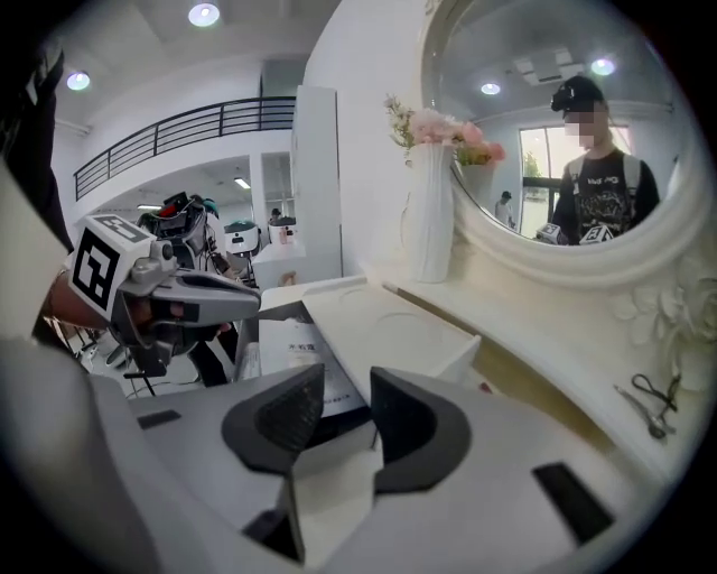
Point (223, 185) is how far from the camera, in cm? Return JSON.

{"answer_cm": 310}

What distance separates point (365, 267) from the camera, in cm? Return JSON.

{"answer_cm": 42}

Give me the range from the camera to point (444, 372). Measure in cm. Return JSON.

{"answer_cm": 13}

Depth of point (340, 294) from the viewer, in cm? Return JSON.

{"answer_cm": 30}

